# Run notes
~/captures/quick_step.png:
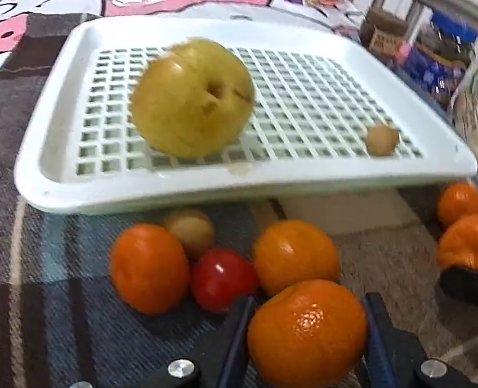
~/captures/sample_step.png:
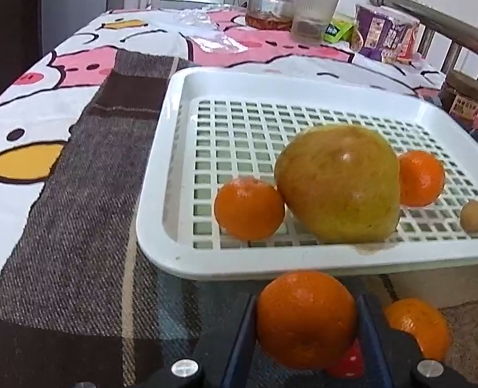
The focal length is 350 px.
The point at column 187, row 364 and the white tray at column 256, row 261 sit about 8cm from each other.
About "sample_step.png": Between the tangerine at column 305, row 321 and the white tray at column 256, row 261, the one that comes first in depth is the tangerine.
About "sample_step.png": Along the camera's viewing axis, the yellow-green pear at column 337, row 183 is 17cm out.
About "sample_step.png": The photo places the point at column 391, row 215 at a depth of 17cm.
